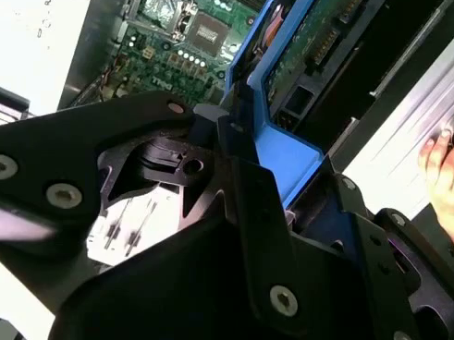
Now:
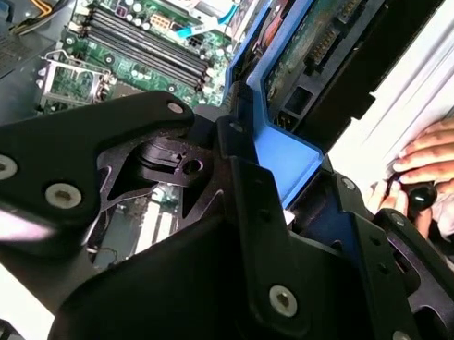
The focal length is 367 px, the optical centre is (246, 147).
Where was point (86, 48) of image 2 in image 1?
out of view
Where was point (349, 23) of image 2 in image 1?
moved
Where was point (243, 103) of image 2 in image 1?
on the gripper
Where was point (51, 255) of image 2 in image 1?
on the gripper
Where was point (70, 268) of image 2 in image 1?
on the gripper
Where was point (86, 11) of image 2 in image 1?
out of view
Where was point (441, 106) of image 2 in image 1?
out of view
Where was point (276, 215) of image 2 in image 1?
on the gripper
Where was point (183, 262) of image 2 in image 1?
on the gripper
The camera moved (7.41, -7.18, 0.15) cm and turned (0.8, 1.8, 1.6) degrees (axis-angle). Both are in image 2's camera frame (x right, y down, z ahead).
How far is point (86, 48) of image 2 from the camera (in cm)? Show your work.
In image 1: out of view, so can't triangulate
Estimated depth ≈ 39.7 cm
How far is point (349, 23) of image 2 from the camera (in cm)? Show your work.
In image 1: it moved, so can't triangulate
Estimated depth ≈ 11.9 cm
